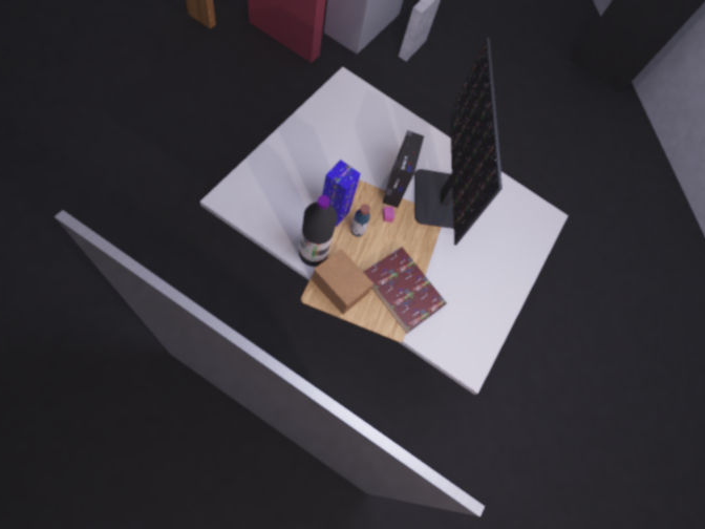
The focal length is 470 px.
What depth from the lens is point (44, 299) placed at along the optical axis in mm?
2095

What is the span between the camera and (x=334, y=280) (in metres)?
1.317

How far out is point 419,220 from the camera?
5.032 ft

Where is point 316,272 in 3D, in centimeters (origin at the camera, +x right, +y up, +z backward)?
(-10.0, -2.2, -132.6)

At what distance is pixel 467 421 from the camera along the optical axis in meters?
2.148

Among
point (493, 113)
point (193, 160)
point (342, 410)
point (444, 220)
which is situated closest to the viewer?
point (342, 410)

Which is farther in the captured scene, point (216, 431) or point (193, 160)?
point (193, 160)

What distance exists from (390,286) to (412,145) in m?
0.431

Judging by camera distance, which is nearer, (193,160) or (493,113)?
(493,113)

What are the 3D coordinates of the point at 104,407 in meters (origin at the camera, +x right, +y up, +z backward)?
(-0.992, -0.575, -1.960)

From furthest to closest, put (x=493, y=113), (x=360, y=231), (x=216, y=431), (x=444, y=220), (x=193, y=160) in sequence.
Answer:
1. (x=193, y=160)
2. (x=216, y=431)
3. (x=444, y=220)
4. (x=360, y=231)
5. (x=493, y=113)

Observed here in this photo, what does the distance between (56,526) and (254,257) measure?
1.267 meters

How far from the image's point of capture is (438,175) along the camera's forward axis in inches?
63.81

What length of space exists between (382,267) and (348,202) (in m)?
0.221

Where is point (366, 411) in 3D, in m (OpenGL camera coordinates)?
(0.066, -0.662, -2.100)

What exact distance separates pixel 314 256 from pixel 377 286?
20.6cm

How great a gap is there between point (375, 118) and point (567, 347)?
62.24 inches

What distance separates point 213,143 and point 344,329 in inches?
47.93

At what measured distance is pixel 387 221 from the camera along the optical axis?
1523mm

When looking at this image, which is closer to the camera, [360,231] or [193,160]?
[360,231]

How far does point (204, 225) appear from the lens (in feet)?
7.693

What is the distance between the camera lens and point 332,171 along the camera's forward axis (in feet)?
4.281

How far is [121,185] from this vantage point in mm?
2363
